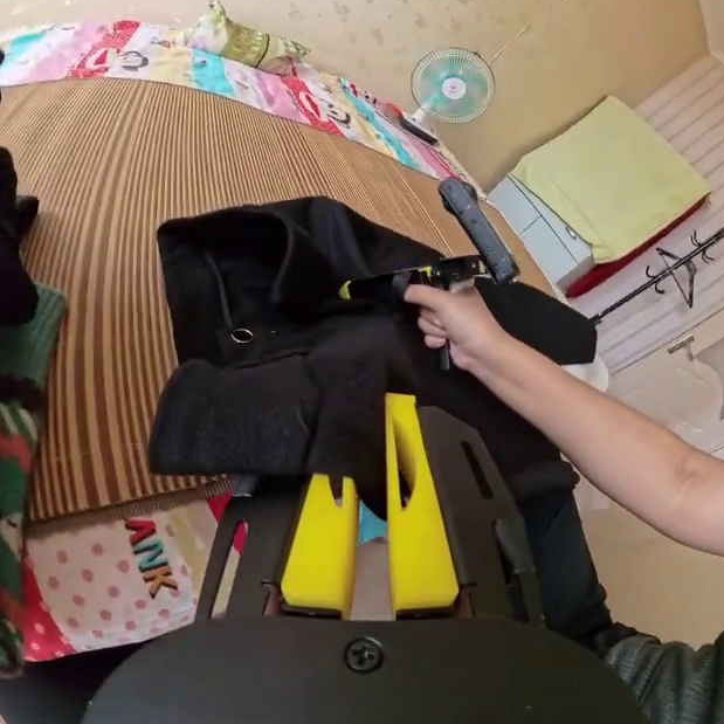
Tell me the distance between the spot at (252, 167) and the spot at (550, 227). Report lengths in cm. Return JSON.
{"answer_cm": 240.8}
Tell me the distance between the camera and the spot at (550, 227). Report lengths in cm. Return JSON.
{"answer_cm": 220.7}
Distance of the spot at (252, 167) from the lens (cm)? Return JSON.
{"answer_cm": 59.9}
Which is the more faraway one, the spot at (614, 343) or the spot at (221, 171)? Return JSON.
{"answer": "spot at (614, 343)"}
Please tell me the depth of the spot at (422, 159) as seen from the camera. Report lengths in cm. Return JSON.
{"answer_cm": 130.4}
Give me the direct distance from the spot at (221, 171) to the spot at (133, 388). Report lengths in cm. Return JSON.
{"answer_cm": 46.0}
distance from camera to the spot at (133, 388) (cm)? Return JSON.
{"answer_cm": 27.7}
